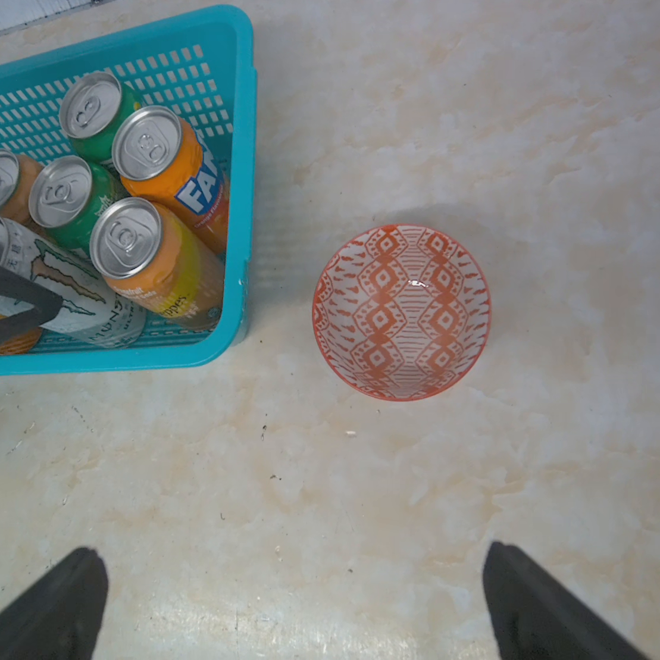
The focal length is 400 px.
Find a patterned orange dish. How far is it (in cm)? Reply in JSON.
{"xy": [401, 301], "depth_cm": 30.8}
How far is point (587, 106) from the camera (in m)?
0.317
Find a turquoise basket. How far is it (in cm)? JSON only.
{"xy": [183, 58], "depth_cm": 33.3}
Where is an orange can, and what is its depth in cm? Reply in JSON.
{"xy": [155, 262], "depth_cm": 25.5}
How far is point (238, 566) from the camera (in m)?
0.310
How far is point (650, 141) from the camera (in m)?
0.299
